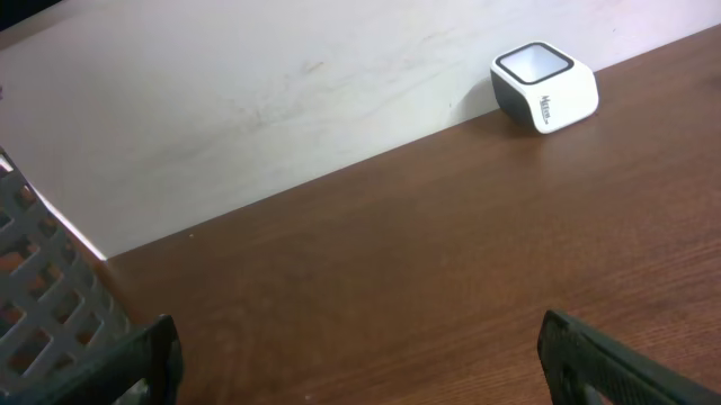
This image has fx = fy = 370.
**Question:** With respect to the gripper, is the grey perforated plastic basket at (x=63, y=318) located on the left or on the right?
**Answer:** Left

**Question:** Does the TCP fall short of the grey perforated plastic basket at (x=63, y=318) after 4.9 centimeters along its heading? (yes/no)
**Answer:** Yes

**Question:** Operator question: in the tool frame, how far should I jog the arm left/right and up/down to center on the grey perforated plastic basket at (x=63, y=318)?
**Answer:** Left by 19.8 centimeters, down by 10.3 centimeters

